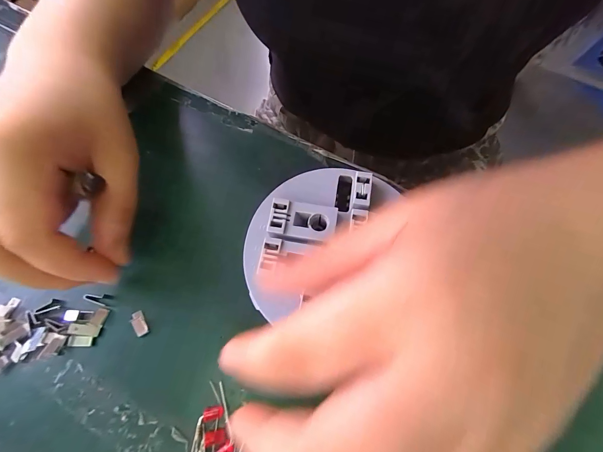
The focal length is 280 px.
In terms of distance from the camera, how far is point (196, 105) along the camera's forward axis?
218 mm

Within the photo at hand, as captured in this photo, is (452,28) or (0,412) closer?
(0,412)

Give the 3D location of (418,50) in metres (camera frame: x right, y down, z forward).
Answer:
(0.108, -0.163, 0.263)

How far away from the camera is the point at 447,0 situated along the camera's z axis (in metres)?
0.237

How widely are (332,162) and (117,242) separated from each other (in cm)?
13.8

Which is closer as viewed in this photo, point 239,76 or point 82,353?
point 82,353

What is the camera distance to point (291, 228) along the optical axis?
0.158 m

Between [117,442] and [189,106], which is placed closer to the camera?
[117,442]

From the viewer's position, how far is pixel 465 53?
0.797 ft

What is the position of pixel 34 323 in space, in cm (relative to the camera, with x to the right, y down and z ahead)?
(-15.0, 5.5, 15.9)

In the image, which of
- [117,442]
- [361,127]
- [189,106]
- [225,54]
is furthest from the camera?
[225,54]

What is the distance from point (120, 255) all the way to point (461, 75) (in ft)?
0.974

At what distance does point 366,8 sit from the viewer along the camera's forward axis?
0.883 ft

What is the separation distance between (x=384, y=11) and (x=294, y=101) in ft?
0.392

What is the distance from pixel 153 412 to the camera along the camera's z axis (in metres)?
0.145

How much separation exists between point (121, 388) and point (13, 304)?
0.085 metres

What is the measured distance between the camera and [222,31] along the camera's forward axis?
3.736 feet

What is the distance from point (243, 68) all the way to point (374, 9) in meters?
1.173

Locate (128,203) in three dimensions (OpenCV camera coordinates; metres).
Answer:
(-0.095, -0.012, 0.155)

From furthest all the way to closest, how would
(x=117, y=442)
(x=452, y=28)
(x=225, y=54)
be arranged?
(x=225, y=54) → (x=452, y=28) → (x=117, y=442)

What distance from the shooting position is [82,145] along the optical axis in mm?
135

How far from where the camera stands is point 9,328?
15.8 cm

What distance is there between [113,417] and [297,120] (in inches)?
12.04
